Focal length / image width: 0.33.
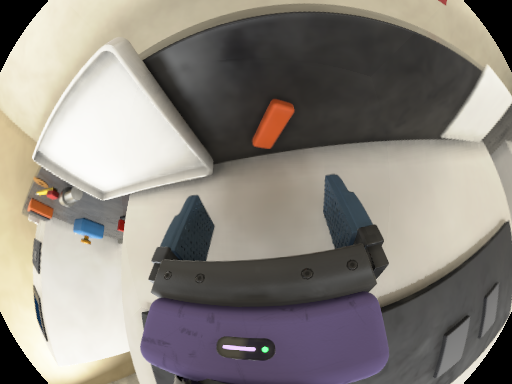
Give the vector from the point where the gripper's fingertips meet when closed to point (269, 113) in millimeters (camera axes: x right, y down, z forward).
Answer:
(6, -77, 6)

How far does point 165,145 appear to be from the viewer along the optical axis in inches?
6.64

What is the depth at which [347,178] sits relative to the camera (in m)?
0.174

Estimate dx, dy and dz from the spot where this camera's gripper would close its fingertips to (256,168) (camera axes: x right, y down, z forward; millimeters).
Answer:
(-5, -38, 72)

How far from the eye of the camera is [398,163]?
16.6cm

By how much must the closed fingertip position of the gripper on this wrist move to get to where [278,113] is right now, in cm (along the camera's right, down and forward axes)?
(1.4, -7.7, 0.4)

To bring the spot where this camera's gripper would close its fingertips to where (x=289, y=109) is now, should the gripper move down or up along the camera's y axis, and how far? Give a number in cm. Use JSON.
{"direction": "up", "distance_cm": 8.0}

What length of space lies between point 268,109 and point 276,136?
33 mm

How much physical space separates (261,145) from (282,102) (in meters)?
0.054

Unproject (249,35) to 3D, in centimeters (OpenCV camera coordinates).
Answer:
(-0.4, -10.4, 7.9)

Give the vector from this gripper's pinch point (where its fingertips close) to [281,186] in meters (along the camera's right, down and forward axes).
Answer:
(0.023, -0.015, 0.056)

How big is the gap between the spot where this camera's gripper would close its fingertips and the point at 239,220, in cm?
6.0

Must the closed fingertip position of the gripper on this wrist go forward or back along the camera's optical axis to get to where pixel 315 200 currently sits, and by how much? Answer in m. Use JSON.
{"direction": "forward", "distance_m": 0.042}

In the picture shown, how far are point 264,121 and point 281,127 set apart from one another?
0.017 meters

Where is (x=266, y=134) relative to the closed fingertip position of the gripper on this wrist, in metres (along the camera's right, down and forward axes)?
(0.005, -0.065, 0.029)

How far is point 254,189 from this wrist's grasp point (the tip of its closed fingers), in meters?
0.063

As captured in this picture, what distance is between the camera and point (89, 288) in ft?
1.798

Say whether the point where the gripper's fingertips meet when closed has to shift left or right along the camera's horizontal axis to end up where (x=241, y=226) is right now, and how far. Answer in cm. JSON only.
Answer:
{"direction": "left", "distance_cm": 2.1}

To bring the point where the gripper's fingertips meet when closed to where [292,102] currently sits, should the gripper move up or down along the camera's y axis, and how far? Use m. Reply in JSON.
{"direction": "up", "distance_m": 0.090}

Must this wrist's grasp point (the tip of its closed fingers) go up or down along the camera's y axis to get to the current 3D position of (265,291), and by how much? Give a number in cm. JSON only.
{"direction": "down", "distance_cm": 2.6}
